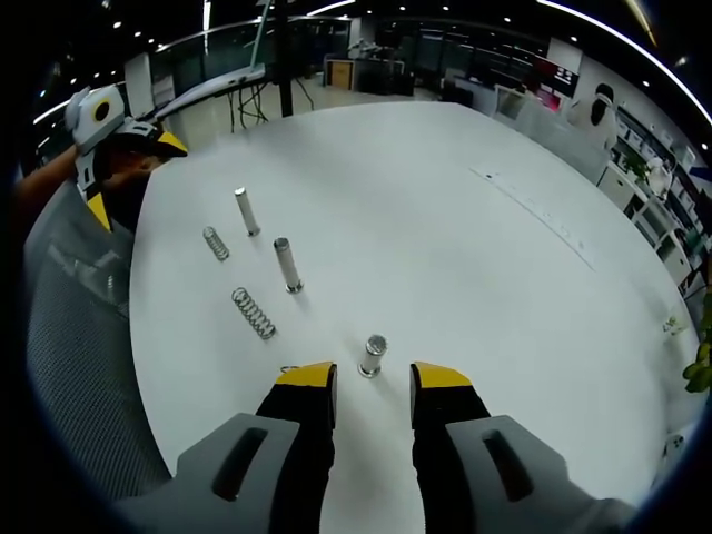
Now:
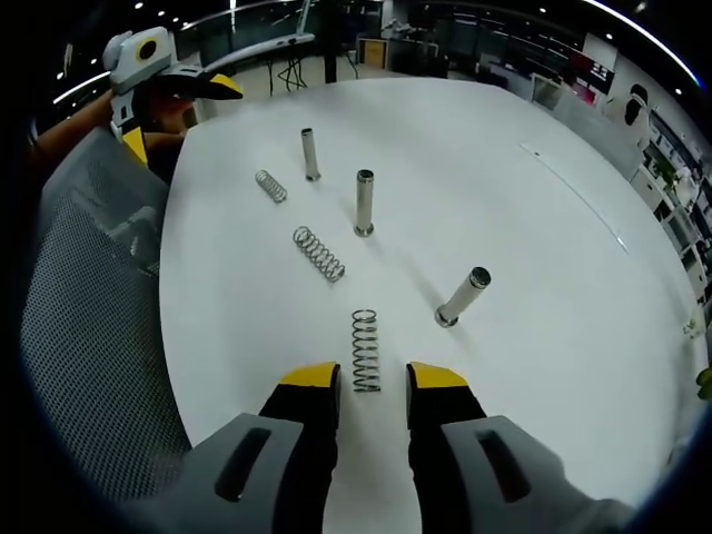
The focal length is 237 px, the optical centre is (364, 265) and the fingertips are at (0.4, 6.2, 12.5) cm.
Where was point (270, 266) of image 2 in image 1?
[215, 323]
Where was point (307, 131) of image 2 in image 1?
[241, 193]
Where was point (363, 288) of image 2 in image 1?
[292, 345]
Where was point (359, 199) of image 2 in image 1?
[282, 265]
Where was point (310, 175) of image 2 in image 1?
[251, 230]
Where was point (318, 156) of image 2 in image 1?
[256, 212]
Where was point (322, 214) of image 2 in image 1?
[259, 270]
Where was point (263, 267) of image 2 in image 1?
[209, 324]
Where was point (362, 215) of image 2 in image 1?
[288, 277]
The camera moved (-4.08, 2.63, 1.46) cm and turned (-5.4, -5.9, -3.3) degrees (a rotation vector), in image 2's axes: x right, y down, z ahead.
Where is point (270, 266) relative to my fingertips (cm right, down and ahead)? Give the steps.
In image 1: (215, 323)
Lens distortion: too large to triangulate
Estimated depth ≈ 17.6 cm
Right of the camera ≈ -7.3 cm
Down from the camera ≈ 0.1 cm
Offset = (right, down, depth) - fingertips = (-7.3, 0.1, 17.6) - (0.4, 6.2, 12.5) = (-7.7, -6.1, 5.1) cm
Between the fingers? no
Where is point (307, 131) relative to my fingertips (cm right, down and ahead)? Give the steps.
In image 1: (241, 193)
Lens distortion: too large to triangulate
Estimated depth ≈ 19.1 cm
Right of the camera ≈ -5.3 cm
Down from the camera ≈ -12.4 cm
Offset = (right, down, depth) - fingertips = (-5.3, -12.4, 19.1) - (0.4, 6.2, 12.5) = (-5.7, -18.6, 6.6) cm
Between the fingers? no
